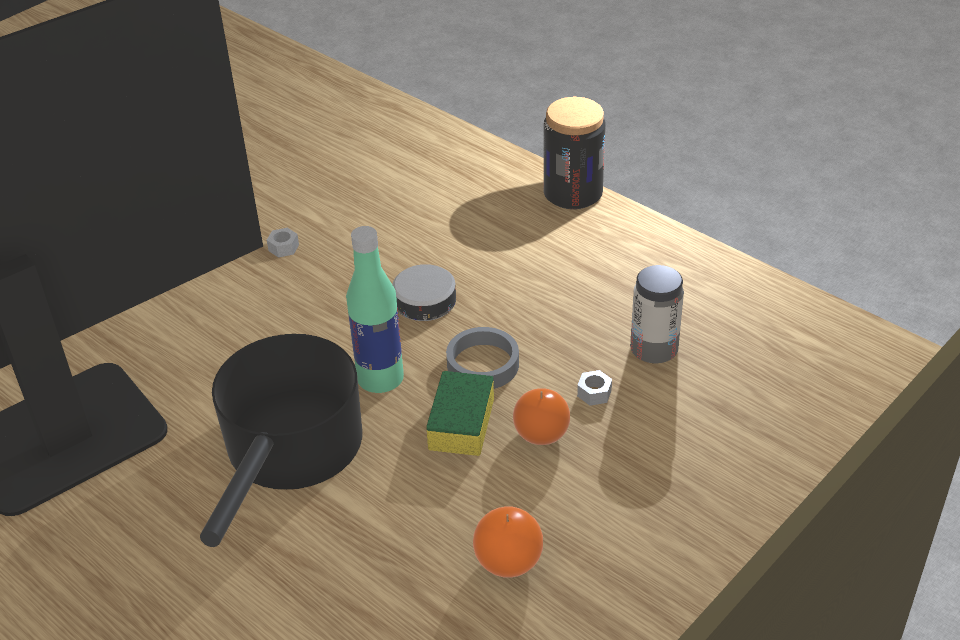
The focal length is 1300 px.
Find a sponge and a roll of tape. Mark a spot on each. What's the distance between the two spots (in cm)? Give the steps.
Sponge: at (460, 413), depth ≈ 154.8 cm
Roll of tape: at (485, 339), depth ≈ 169.0 cm
Gap across the image ≈ 9.1 cm
Depth gap = 169.0 − 154.8 = 14.2 cm
Straight-line distance = √(gap across the image² + depth gap²) = √(9.1² + 14.2²) = 16.9 cm
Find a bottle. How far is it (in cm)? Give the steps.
Position in the image: (373, 317)
Edges: (348, 312), (396, 306)
Size in the image = √((396 − 348)² + (312 − 306)²) = 48 px
Real size ≈ 5.7 cm
Depth = focal length × real size ÷ size in the image = 1300 × 5.7 ÷ 48 = 154.4 cm
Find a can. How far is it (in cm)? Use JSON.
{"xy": [425, 292], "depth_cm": 172.5}
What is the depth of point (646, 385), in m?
1.632
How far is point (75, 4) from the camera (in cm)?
242.7
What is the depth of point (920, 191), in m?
2.910
